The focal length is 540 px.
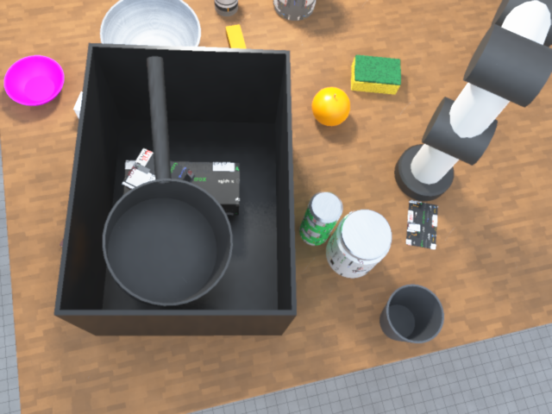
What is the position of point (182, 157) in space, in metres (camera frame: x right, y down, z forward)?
(-0.171, -0.091, 0.979)

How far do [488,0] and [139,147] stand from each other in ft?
2.658

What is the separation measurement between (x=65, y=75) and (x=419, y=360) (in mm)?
1426

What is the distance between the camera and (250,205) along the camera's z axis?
957mm

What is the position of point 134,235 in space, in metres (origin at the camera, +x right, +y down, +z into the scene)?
(-0.208, 0.042, 0.788)

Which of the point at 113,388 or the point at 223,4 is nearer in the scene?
the point at 113,388

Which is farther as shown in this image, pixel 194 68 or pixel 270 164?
pixel 270 164

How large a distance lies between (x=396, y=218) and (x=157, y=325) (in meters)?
0.466

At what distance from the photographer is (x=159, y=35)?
3.488ft

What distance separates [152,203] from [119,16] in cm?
43.3

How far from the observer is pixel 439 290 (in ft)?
3.065

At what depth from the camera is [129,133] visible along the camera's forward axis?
3.241ft

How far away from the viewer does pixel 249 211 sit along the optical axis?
95.3 cm

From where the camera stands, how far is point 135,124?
0.995 meters

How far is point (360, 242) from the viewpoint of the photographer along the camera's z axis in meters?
0.822

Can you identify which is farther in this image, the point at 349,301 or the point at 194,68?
the point at 349,301

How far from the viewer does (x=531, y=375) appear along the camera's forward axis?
1.837m
